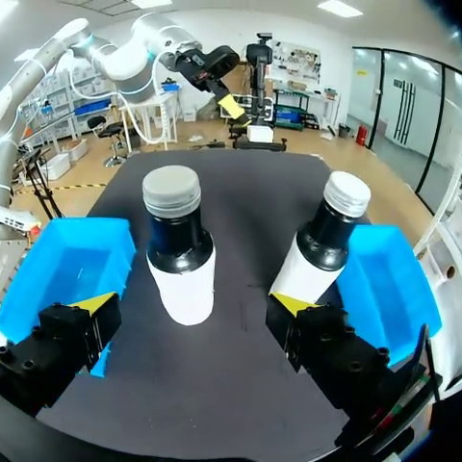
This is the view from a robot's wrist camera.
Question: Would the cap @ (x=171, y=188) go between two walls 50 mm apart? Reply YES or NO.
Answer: YES

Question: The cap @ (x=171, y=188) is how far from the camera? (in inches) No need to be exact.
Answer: about 5 in

